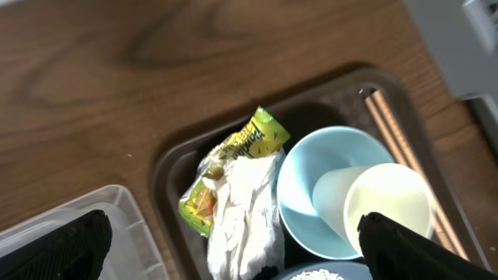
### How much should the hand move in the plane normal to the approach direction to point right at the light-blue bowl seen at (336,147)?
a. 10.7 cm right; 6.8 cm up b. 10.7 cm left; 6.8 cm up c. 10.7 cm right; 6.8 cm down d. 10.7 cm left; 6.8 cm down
c

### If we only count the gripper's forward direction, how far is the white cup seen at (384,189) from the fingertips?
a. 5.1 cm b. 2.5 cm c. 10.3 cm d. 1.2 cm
c

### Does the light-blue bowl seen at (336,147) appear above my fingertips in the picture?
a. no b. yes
b

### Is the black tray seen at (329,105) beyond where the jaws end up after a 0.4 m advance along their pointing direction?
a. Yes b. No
b

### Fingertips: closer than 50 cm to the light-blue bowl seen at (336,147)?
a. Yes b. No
a

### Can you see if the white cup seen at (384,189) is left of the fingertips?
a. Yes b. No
b

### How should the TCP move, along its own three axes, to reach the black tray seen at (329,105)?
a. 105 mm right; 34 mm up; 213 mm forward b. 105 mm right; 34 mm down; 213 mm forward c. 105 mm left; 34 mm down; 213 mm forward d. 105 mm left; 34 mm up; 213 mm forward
b

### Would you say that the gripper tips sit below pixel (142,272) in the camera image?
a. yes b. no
b

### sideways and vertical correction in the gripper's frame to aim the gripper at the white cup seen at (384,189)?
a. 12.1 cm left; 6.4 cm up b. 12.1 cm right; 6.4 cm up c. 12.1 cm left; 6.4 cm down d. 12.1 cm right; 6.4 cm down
d

